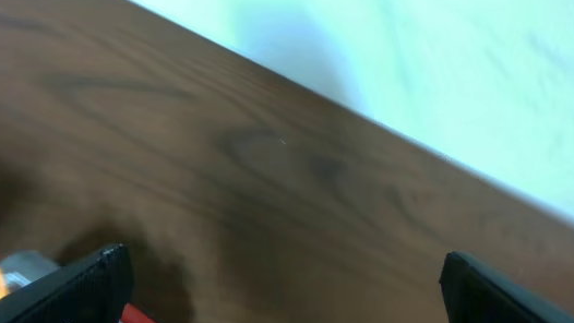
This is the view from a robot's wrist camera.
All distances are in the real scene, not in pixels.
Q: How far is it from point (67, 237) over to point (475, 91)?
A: approximately 12.8 in
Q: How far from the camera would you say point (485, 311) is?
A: approximately 3.0 in
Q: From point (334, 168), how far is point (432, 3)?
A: approximately 6.3 in
